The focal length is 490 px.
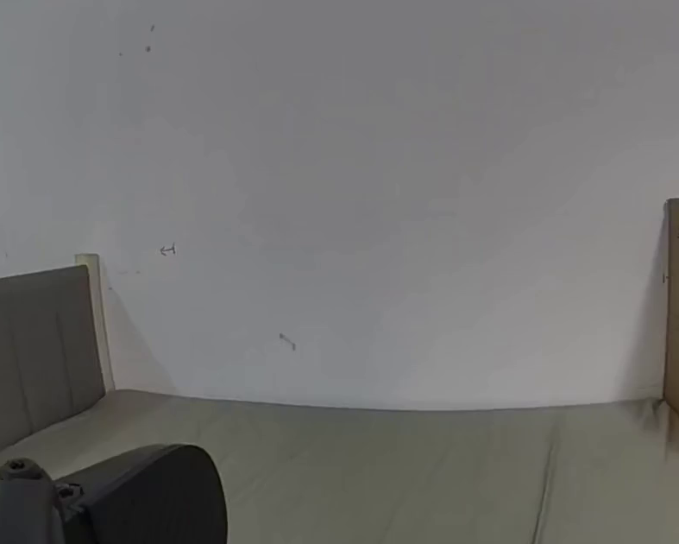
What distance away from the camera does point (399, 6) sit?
41.24 inches

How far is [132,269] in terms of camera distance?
133.4cm

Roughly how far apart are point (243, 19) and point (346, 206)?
56.4 cm

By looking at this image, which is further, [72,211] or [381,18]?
[72,211]

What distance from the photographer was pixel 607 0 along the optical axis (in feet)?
2.954

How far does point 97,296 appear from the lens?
1.354 meters

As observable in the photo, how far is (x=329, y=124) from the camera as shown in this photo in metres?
1.130

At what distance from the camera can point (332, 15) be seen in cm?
109.6

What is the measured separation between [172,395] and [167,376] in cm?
5.4

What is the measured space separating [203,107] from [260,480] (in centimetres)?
88.5

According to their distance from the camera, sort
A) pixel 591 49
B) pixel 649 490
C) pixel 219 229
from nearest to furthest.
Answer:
pixel 649 490 → pixel 591 49 → pixel 219 229

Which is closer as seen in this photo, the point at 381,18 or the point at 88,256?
the point at 381,18

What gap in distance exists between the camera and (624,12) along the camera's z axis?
2.930 feet

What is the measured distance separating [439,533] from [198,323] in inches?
33.29

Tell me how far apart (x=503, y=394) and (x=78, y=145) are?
1368 mm

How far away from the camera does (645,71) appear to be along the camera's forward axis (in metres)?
0.902

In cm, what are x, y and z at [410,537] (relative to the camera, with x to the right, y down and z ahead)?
(8.0, 39.4, 66.4)

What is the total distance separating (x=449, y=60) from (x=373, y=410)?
849 millimetres

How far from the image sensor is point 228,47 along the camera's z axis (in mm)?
1182

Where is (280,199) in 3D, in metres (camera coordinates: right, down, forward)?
(-0.145, -0.169, 1.186)

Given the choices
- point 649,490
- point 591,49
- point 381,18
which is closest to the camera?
point 649,490

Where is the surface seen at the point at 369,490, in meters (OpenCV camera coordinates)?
(0.034, 0.380, 0.812)

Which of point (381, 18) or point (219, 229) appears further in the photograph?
point (219, 229)
